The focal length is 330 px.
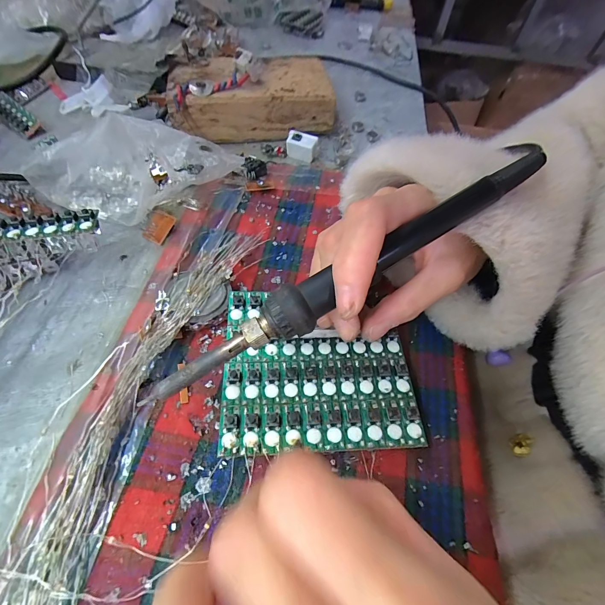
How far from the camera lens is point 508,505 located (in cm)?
21.0

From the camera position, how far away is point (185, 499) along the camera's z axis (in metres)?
0.146

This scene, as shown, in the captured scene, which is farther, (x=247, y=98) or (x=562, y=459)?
(x=247, y=98)

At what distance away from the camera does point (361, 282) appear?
0.417ft

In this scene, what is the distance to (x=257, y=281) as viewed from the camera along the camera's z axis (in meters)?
0.215

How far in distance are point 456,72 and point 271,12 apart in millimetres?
1332

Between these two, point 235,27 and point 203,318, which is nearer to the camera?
point 203,318

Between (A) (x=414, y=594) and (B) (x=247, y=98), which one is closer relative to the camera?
(A) (x=414, y=594)

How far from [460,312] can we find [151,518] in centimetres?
18.0

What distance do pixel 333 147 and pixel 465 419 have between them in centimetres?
25.7

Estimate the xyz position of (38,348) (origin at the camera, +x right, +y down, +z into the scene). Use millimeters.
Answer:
(-148, 26, 184)

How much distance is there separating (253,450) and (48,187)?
0.801ft

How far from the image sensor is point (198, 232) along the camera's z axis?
0.767ft

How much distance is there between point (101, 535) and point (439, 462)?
0.502ft

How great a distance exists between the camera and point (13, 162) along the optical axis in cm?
26.5

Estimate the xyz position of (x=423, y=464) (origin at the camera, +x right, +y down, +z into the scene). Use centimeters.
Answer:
(5.9, 7.9, 15.9)

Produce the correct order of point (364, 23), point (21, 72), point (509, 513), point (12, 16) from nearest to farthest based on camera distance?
point (509, 513) → point (21, 72) → point (12, 16) → point (364, 23)

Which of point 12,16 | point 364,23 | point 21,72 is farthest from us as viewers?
point 364,23

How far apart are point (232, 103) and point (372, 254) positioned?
0.753ft

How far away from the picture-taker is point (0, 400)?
16.7 cm

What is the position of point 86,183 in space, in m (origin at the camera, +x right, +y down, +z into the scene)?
(-0.163, -0.090, 0.248)

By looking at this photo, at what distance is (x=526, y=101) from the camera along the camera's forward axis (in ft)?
4.507

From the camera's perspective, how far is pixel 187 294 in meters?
0.189
